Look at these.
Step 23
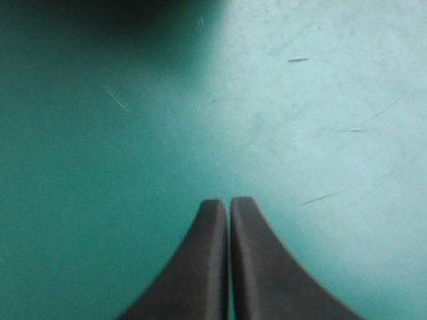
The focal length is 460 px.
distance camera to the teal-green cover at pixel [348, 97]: 0.20 m.
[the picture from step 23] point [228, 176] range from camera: 0.20 m.
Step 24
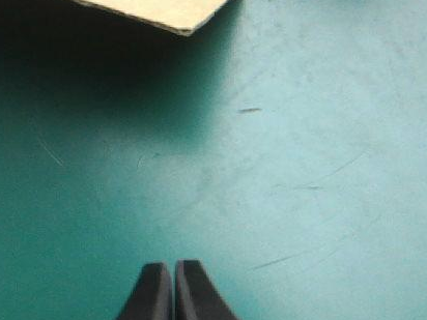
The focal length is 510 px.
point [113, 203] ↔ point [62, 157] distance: 0.03 m.
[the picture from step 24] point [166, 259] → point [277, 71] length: 0.09 m.
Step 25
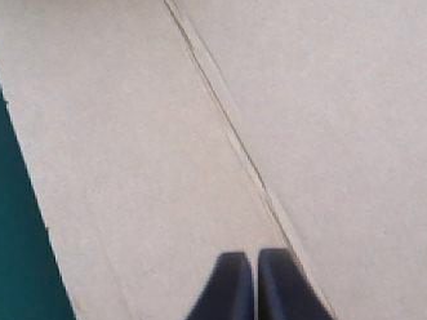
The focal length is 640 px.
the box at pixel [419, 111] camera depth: 0.30 m.
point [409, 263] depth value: 0.28 m.
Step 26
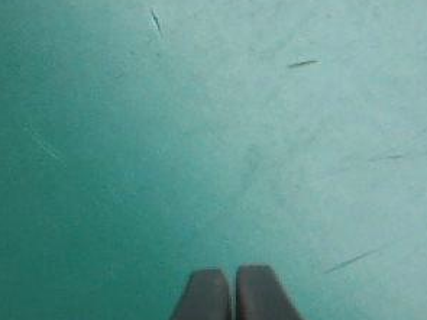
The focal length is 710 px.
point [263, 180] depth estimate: 0.21 m.
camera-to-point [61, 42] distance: 0.23 m.
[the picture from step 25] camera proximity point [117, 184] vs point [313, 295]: Point [313, 295].
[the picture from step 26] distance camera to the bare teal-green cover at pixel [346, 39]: 0.22 m.
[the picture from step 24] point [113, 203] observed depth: 0.20 m.
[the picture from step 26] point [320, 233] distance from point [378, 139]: 0.03 m.
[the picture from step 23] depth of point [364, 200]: 0.19 m.
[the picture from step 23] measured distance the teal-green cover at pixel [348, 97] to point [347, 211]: 0.05 m.
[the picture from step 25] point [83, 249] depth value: 0.27 m.
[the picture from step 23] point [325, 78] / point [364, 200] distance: 0.05 m.
